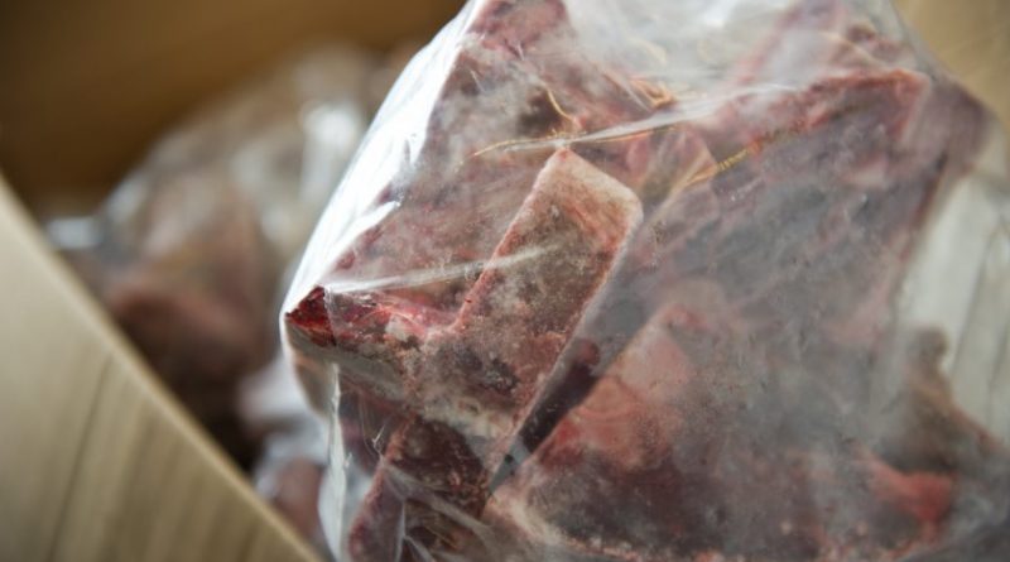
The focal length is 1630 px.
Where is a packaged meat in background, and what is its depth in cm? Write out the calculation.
Position in the image: (224, 229)
Edges: (155, 369), (314, 51)
Size in the image = sqrt((314 - 155)**2 + (369 - 51)**2) = 356 px
Real size ~ 18.0 cm
Depth = focal length * real size / size in the image = 1630 * 18.0 / 356 = 82.4 cm
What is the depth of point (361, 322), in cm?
48.1
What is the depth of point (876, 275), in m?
0.500
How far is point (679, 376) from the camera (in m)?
0.490
